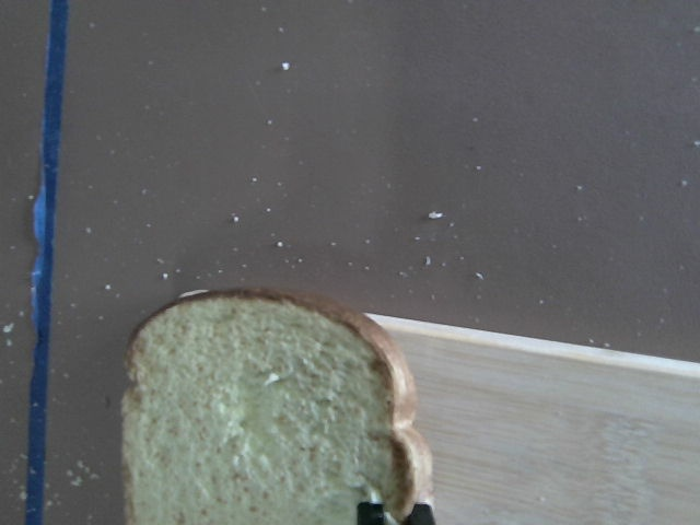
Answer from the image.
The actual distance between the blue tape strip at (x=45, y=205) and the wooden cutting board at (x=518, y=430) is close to 22 cm.
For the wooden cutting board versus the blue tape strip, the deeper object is the blue tape strip.
